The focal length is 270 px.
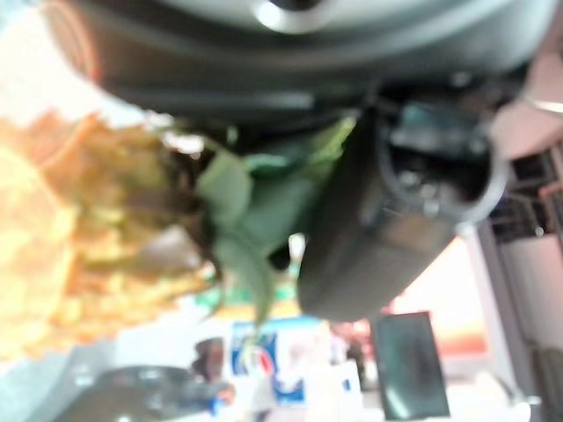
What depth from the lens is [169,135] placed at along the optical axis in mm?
89

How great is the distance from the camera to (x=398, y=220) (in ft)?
0.161

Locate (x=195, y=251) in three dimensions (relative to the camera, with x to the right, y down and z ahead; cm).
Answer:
(-3.6, 1.1, 9.6)

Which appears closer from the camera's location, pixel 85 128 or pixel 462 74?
pixel 462 74

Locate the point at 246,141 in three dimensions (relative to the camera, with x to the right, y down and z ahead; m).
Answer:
(-0.014, -0.023, 0.078)

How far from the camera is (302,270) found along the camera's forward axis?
0.288ft

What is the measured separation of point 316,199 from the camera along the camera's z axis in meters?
0.084

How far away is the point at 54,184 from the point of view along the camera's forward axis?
80 millimetres

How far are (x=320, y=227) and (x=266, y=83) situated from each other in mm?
40

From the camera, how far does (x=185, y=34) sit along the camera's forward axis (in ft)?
0.139

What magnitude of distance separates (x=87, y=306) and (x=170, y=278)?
0.079 ft

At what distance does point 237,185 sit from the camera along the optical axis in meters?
0.087

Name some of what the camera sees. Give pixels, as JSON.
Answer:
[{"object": "pineapple", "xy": [71, 229]}]

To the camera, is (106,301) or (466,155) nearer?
(466,155)

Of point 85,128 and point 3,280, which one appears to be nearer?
point 3,280

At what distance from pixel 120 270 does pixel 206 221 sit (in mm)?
31

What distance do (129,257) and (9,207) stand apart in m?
0.033

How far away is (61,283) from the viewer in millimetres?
76
